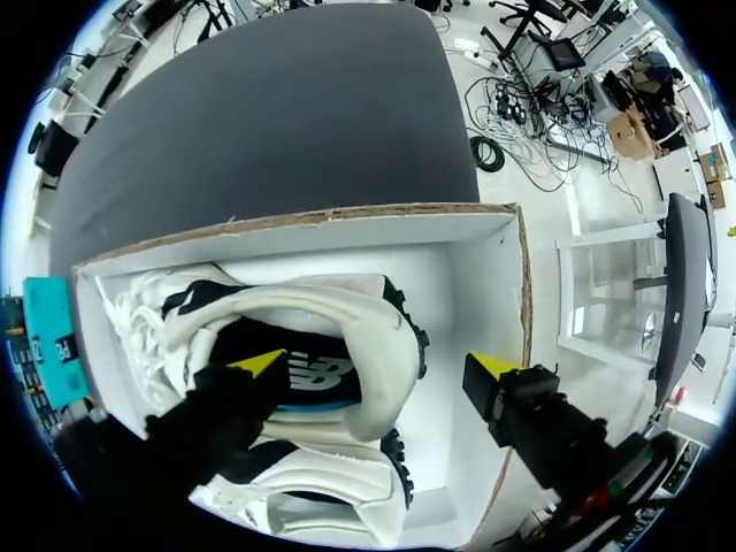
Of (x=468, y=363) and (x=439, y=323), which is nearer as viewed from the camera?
(x=468, y=363)

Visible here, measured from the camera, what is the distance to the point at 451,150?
19.6 centimetres

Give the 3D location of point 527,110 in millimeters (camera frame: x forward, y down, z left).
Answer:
(955, -919, -886)

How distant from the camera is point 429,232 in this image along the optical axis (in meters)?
0.119

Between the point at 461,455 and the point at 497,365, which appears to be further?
the point at 461,455

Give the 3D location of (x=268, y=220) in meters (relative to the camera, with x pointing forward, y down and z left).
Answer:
(0.092, -0.021, 0.043)

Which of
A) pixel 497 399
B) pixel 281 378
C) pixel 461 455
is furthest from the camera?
pixel 461 455

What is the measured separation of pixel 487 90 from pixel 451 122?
129.4 cm

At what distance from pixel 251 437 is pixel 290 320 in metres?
0.098

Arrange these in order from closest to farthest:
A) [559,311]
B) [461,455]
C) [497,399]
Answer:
1. [497,399]
2. [461,455]
3. [559,311]

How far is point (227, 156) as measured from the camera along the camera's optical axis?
19.2 centimetres

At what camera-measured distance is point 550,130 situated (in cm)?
89.4

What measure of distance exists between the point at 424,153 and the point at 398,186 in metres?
0.042

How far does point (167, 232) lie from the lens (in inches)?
7.51

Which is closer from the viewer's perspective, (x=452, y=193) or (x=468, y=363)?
(x=468, y=363)

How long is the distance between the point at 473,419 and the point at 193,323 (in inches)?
7.55

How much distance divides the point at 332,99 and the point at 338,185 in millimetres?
99

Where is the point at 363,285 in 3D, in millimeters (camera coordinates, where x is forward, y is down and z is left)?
(181, 11, 7)

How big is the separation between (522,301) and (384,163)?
15.7 cm

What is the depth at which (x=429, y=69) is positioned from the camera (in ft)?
0.647

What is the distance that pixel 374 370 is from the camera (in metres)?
0.093

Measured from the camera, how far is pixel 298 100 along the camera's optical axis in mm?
194

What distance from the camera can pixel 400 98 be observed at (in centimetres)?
19.6
